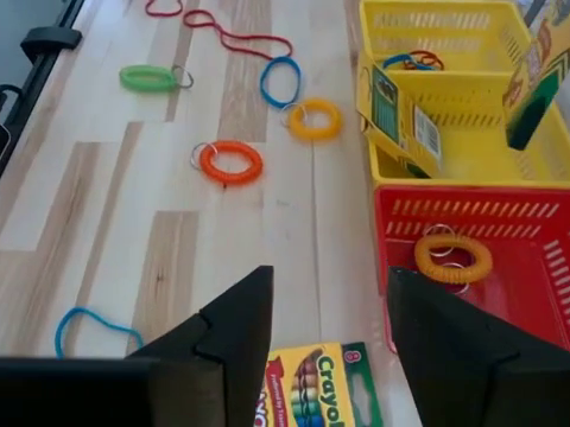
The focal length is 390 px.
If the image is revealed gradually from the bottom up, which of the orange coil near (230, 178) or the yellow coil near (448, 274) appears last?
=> the orange coil
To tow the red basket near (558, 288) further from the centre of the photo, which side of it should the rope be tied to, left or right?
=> right
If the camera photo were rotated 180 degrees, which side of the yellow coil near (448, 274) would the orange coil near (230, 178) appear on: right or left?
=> right
